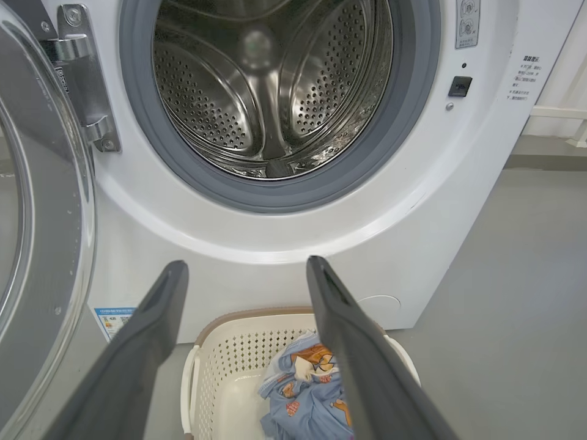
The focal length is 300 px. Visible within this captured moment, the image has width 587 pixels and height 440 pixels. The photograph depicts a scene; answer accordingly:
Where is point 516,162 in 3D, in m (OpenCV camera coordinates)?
(0.905, -0.233, 1.322)

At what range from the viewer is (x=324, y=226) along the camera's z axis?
1.414 feet

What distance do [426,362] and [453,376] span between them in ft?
0.145

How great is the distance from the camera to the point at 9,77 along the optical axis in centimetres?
16.2

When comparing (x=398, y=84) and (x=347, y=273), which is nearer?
(x=398, y=84)

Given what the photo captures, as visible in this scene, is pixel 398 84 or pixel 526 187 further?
pixel 526 187

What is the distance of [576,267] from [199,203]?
97.1 centimetres

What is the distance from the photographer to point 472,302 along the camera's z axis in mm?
700

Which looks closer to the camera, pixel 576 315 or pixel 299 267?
pixel 299 267

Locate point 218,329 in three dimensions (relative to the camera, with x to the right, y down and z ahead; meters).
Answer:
(-0.109, 0.160, 0.433)

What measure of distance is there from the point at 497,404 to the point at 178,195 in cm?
59.4

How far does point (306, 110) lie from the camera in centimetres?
63.2

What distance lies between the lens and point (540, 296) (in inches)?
29.00

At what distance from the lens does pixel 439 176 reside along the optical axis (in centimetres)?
40.1

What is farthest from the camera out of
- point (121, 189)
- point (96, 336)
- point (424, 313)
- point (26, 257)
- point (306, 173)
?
point (424, 313)

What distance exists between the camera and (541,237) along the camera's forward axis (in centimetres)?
93.9

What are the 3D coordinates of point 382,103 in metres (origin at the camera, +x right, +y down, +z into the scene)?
(0.104, -0.137, 0.367)

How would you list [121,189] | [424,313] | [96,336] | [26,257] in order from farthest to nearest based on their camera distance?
1. [424,313]
2. [96,336]
3. [121,189]
4. [26,257]

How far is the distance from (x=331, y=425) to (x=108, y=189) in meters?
0.384

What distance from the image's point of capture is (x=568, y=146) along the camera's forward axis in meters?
1.356

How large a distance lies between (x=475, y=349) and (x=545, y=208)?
0.747 meters

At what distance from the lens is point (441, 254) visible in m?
0.485

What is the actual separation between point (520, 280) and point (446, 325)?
282 millimetres
